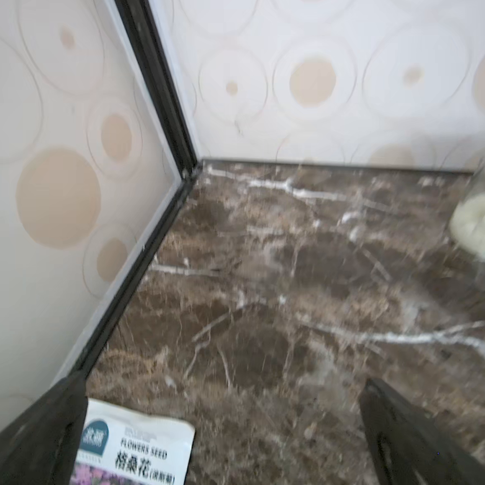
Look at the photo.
**Identify whether the white-backed packet is left or right of the gripper in the image.**
Left for the white-backed packet.

**If the gripper moves 0.03 m in the direction it points, is it still short of the white-backed packet, or not? (Y/N)**
Y

**From the wrist camera's point of view, how high or low is the white-backed packet relative to the gripper's aim (metres)?**
Estimate: 0.161 m down.

